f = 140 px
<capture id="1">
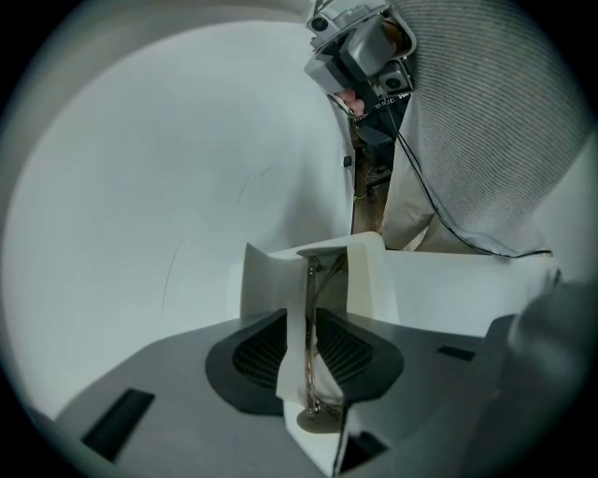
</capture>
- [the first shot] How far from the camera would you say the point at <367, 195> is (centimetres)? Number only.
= 122.9
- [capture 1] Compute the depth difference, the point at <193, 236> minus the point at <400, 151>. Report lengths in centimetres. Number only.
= -7.8
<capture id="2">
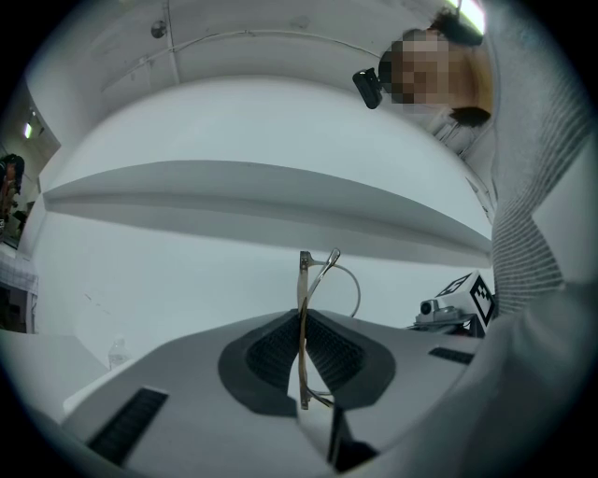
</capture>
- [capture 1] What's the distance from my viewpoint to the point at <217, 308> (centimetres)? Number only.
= 22.6
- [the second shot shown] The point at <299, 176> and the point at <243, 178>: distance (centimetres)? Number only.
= 15.2
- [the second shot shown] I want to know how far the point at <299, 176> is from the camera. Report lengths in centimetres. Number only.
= 34.3
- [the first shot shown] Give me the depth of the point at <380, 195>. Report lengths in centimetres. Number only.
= 119.6
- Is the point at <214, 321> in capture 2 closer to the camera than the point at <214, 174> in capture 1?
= no
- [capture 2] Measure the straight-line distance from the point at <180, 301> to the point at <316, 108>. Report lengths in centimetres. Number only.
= 84.2
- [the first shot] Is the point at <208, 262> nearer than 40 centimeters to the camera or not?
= yes
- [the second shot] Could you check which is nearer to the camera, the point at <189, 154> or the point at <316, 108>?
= point at <189, 154>
